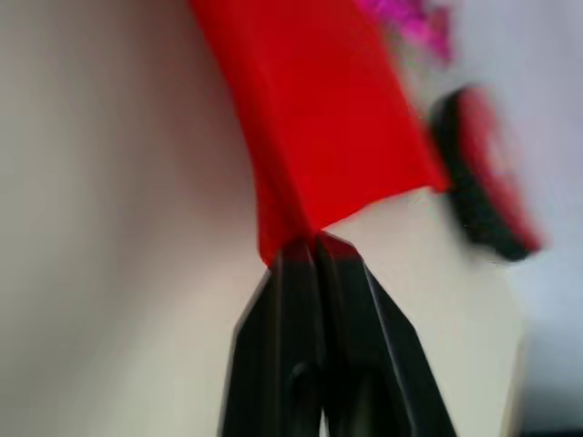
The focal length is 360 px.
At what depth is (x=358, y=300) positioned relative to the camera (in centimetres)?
6.5

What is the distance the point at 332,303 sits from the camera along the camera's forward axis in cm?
6.6

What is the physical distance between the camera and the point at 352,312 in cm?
6.3

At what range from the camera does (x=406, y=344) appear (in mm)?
62

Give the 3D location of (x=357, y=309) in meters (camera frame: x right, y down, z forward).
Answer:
(0.012, 0.017, 0.064)

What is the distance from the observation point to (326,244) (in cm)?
8.2

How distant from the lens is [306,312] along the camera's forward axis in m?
0.063

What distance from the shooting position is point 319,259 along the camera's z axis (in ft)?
0.260

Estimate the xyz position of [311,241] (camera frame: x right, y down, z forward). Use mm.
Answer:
(5, 6, 88)

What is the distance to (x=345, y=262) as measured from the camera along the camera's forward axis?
0.240ft

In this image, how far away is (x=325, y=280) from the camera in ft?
0.235
